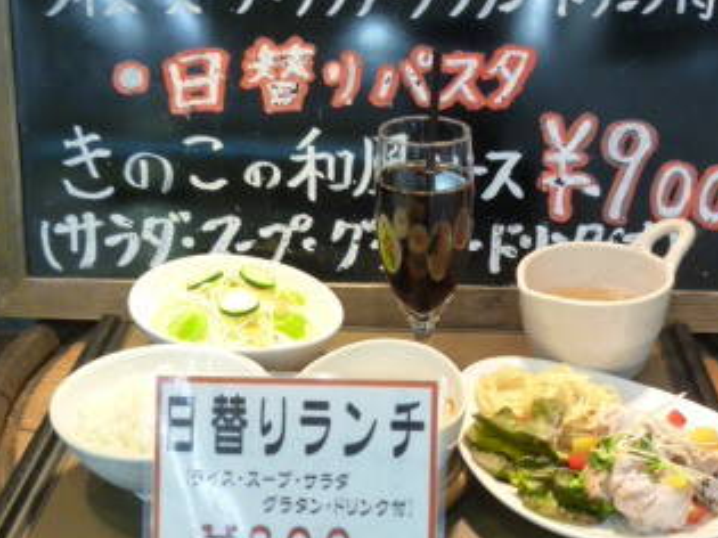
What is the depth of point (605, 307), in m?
0.708
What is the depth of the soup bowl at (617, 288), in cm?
74.9
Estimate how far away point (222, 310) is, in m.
0.712
